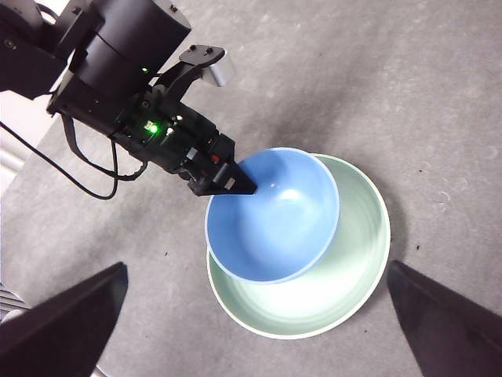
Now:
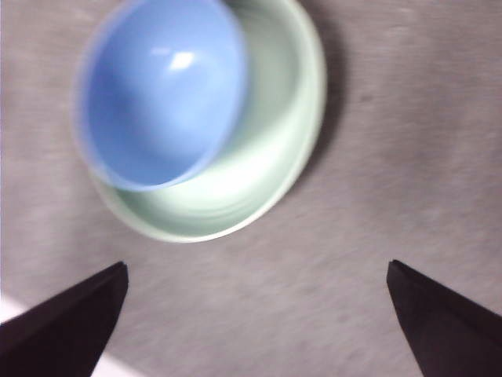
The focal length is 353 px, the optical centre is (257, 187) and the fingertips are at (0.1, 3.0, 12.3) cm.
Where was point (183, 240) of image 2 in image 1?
[263, 334]
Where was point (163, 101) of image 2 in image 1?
[269, 222]
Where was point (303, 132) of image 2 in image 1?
[377, 266]
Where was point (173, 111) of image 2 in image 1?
[275, 231]
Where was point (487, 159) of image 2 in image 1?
out of view
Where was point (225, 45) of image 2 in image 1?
[323, 193]
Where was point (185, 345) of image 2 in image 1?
out of view
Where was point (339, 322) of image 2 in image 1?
out of view
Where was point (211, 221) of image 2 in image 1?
[289, 326]
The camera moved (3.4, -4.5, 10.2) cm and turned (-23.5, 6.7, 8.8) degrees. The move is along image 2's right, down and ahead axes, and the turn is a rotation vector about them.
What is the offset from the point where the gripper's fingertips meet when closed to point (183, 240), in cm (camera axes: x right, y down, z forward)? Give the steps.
Match in image 1: (263, 334)
Lens distortion: small
With the camera's turn undone = (263, 334) rotated by (23.5, -6.7, -8.8) degrees = (232, 183)
Disparity in y = 183 - 240 = -57 px
Pixels from centre = 183 - 187 = -4 px
Depth = (focal length · move down - pixels from centre · move ahead) / disparity = (353 · (-4.5) - (-4) · 10.2) / (-57) = (-1588.5 - (-40.8)) / (-57) = -1547.7 / (-57) = 27.2 cm
Right of the camera = (x - centre x) · depth / focal length = (183 - 257) · 27.2 / 353 = -5.7 cm
Down from the camera = (y - centre y) · depth / focal length = (240 - 187) · 27.2 / 353 = 4.1 cm
From the fingertips = (right, down, depth) - fingertips = (-5.7, 4.1, 27.2) - (0.1, 3.0, 12.3) = (-5.8, 1.1, 14.9) cm
Would the fingertips close on that exact spot? no
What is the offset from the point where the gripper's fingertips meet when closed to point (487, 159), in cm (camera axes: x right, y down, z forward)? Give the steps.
Match in image 1: out of view, so can't triangulate
Depth ≈ 21.5 cm
Right of the camera = (x - centre x) · depth / focal length = (487 - 257) · 21.5 / 353 = 14.0 cm
Down from the camera = (y - centre y) · depth / focal length = (159 - 187) · 21.5 / 353 = -1.7 cm
From the fingertips = (right, down, depth) - fingertips = (14.0, -1.7, 21.5) - (0.1, 3.0, 12.3) = (13.9, -4.7, 9.2) cm
Would the fingertips close on that exact spot? no
